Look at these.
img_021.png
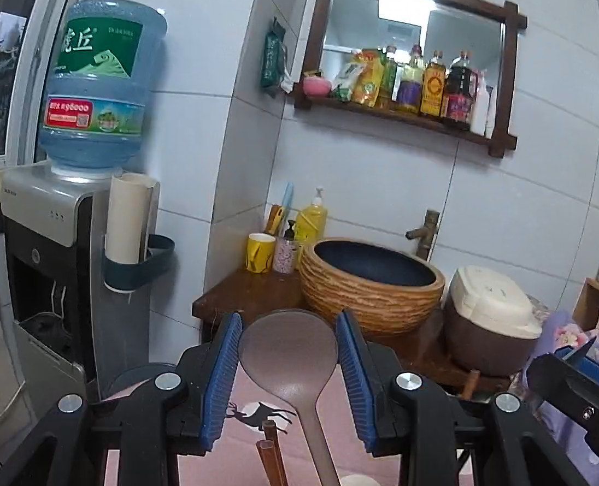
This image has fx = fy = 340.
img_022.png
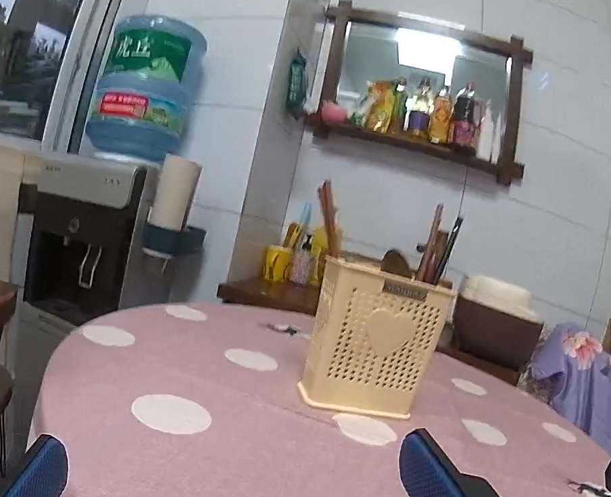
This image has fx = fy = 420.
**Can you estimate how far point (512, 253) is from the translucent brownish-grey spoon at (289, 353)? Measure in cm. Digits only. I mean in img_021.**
115.0

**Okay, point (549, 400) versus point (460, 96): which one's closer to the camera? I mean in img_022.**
point (549, 400)

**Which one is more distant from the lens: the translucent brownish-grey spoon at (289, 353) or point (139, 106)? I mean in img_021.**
point (139, 106)

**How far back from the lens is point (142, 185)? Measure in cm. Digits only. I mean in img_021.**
56.0

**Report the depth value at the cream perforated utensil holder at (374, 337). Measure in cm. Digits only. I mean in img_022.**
41.8

